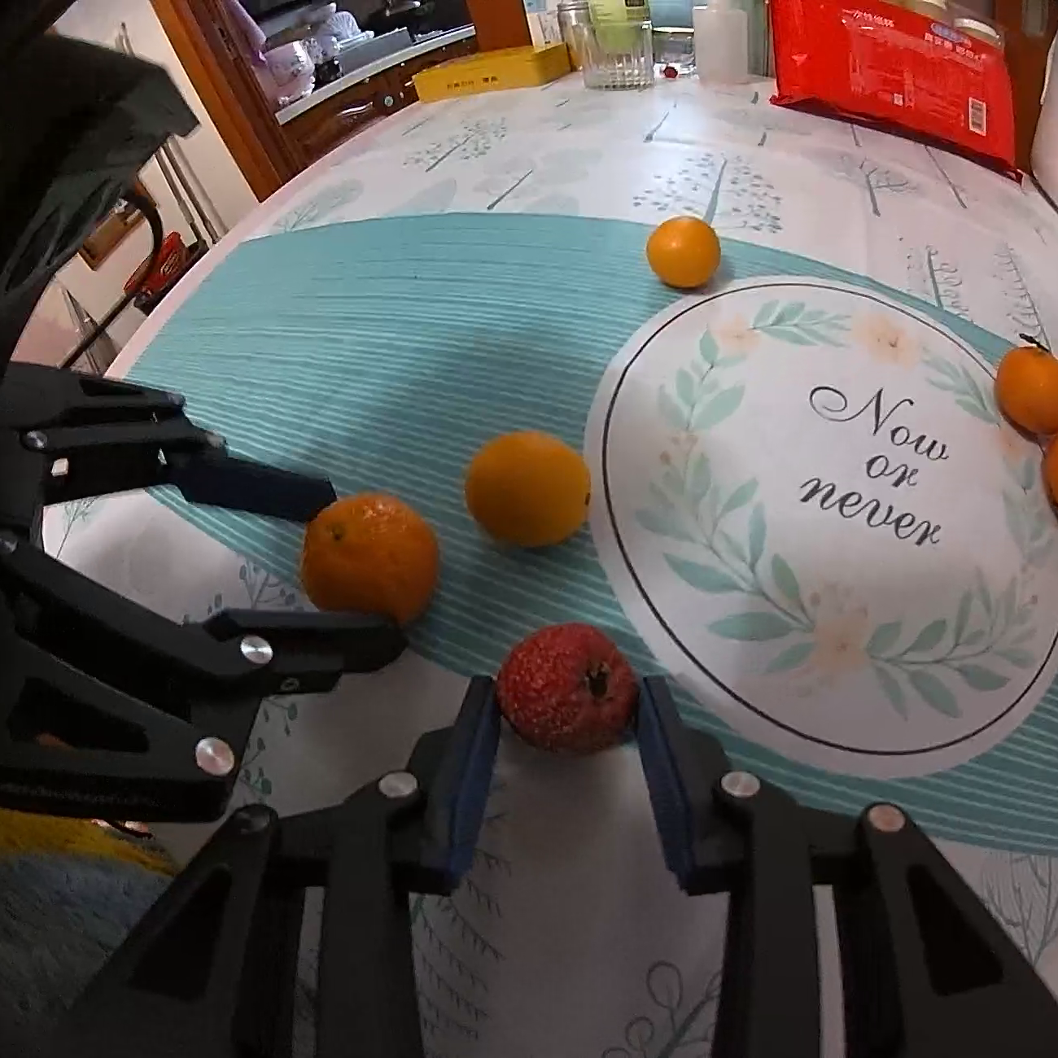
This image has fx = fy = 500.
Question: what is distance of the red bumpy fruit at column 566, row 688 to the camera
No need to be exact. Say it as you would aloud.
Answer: one hundred six millimetres

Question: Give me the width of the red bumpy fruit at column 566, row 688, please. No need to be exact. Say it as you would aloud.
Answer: thirty-three millimetres

